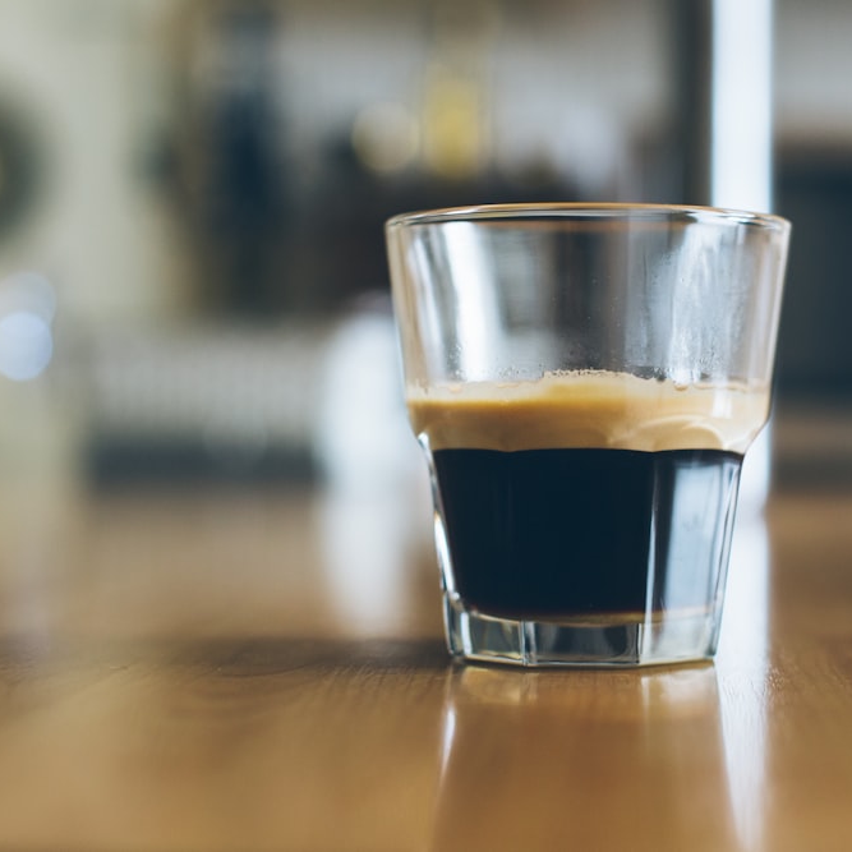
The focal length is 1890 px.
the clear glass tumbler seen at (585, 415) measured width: 6 cm.
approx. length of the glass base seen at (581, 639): 5 cm.
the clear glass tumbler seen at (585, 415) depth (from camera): 33 cm.
